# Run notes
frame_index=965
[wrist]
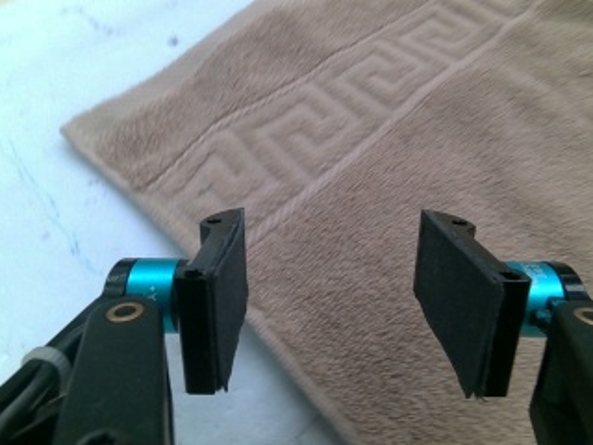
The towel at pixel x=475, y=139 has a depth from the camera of 7 inches.
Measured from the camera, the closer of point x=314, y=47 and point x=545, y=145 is point x=545, y=145.
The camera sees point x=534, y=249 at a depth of 6 inches.
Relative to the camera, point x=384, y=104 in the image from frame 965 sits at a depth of 7 inches.
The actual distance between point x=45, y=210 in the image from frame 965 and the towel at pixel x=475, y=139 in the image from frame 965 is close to 7 inches.
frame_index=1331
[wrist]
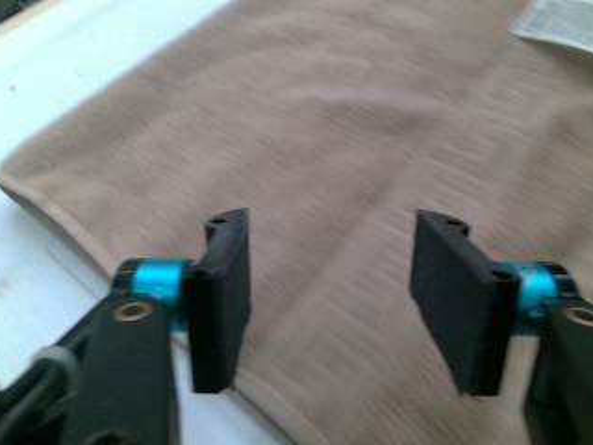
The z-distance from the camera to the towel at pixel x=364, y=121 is 10 inches.
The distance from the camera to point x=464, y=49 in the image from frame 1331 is 11 inches.
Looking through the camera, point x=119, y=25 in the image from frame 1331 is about 14 inches away.
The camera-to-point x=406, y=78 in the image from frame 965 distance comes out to 7 inches.
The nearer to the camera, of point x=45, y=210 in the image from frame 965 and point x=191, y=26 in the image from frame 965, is point x=45, y=210 in the image from frame 965.
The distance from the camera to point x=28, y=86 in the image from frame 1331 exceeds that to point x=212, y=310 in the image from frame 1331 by 10 inches.
